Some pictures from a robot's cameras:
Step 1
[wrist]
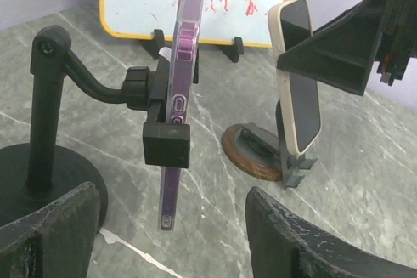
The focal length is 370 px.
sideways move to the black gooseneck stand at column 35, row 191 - left 11 cm
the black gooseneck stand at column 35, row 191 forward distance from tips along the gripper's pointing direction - 7 cm
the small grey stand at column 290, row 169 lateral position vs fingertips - right 12 cm
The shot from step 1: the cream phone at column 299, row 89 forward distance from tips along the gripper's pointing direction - 20 cm
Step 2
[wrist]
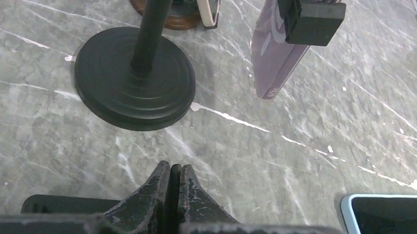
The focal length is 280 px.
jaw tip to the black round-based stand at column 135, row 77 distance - 13 cm
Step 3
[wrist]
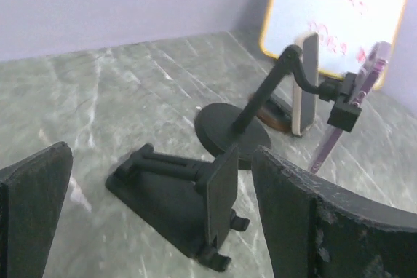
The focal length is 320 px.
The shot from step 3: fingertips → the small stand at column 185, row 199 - 19 cm
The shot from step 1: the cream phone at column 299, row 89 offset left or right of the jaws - right 12 cm
